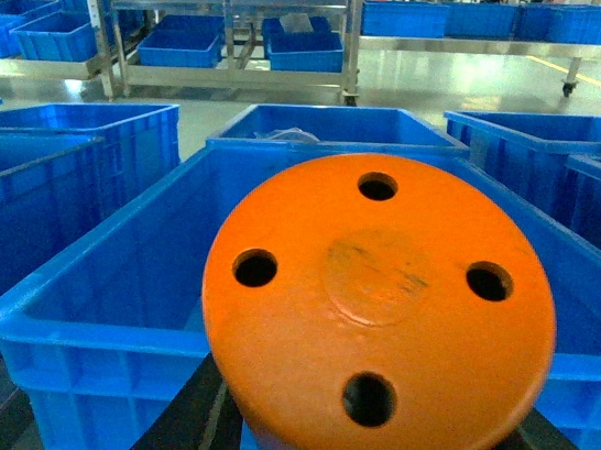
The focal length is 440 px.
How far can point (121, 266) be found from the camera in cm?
29.2

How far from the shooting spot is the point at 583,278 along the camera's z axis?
0.920 ft

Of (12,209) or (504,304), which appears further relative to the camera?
(12,209)

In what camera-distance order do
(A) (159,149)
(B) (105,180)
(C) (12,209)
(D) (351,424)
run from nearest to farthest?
(D) (351,424)
(C) (12,209)
(B) (105,180)
(A) (159,149)

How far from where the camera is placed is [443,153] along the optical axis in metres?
0.58

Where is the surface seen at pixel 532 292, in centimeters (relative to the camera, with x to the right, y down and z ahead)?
(3.2, 0.9, 6.2)

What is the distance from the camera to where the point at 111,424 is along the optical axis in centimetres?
20.0

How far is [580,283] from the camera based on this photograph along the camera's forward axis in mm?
283

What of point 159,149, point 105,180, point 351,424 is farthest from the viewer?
point 159,149

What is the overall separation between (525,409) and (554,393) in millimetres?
160

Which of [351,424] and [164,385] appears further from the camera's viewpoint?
[164,385]

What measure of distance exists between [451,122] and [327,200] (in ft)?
3.20

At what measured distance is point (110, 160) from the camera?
26.50 inches

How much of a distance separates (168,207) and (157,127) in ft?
1.81

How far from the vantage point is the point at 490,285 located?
0.07 m

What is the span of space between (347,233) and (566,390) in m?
0.18

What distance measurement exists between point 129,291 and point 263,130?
0.74 meters

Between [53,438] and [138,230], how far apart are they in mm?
150

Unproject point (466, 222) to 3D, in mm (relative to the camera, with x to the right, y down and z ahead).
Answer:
(24, 0, 65)

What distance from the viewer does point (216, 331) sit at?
0.211 ft

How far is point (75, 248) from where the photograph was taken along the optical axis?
251mm

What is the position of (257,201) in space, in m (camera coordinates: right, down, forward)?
(-0.007, -0.004, 0.068)

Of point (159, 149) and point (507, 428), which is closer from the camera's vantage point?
point (507, 428)
